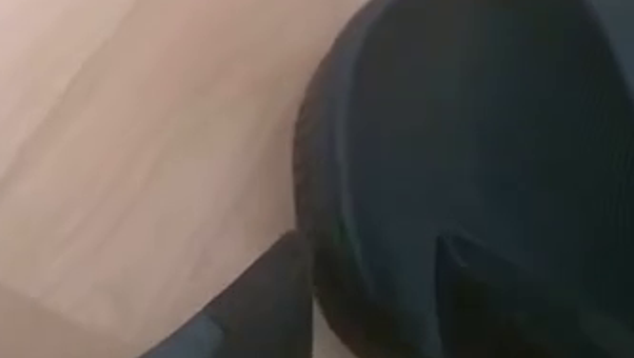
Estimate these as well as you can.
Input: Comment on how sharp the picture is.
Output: The picture is soft and blurry, with little fine detail visible.
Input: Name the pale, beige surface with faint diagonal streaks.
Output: A wood-look surface
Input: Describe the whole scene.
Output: A large, dark object with a rounded edge fills much of the right side, seen very close up. Behind it on the left is a pale, wood-look surface. Dark gripper fingers reach in from the bottom edge.
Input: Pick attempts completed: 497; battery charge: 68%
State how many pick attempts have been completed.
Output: 497 pick attempts have been completed.
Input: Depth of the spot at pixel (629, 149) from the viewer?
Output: Approximately 109 mm.
